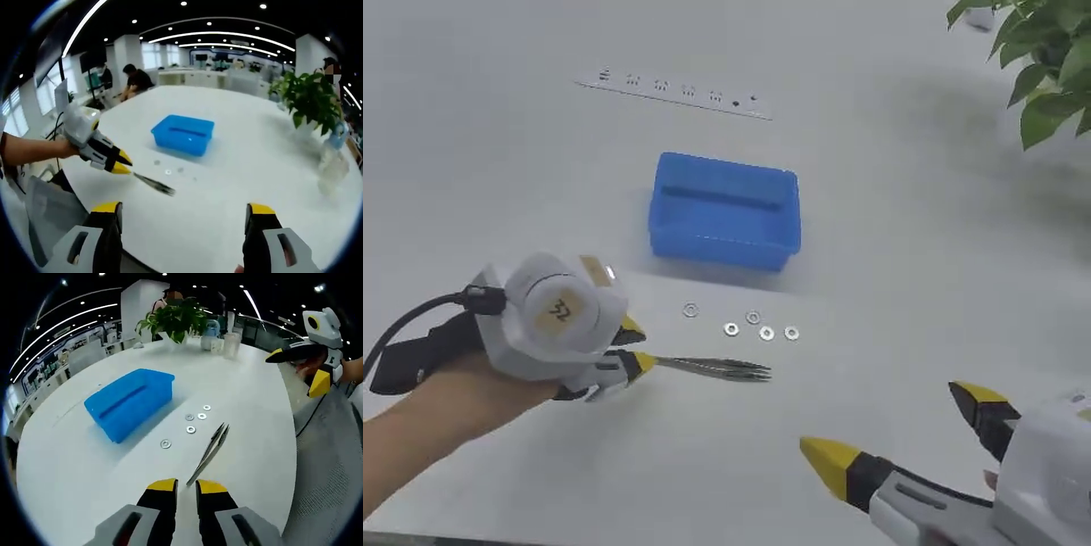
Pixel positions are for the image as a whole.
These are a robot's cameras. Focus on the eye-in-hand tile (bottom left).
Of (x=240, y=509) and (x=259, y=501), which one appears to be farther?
(x=259, y=501)

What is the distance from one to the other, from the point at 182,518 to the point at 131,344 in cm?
341.1

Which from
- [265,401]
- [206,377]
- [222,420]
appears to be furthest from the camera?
[206,377]

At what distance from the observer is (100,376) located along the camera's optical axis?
1.339 feet

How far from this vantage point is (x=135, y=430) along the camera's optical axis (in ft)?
0.657

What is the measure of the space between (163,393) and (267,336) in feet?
23.163

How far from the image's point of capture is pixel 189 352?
0.588m

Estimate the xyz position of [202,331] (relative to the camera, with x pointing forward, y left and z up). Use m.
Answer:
(0.546, -0.089, 0.506)

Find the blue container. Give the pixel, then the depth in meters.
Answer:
(129, 410), 0.168 meters

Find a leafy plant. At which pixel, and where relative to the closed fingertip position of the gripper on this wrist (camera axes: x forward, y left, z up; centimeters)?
(173,321), offset (32.1, 7.2, 54.2)

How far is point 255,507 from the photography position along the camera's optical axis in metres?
0.109

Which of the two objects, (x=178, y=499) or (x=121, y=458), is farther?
(x=121, y=458)

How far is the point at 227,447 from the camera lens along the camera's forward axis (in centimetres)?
18.0

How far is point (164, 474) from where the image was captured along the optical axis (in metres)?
0.149

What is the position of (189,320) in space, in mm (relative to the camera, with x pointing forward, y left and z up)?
(445, -10, 499)

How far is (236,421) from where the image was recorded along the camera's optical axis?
8.65 inches

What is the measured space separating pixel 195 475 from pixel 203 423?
0.097 metres

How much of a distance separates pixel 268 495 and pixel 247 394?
256 millimetres

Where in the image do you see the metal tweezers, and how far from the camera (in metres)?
(208, 450), 0.174 metres

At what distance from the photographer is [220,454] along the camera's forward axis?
0.564ft
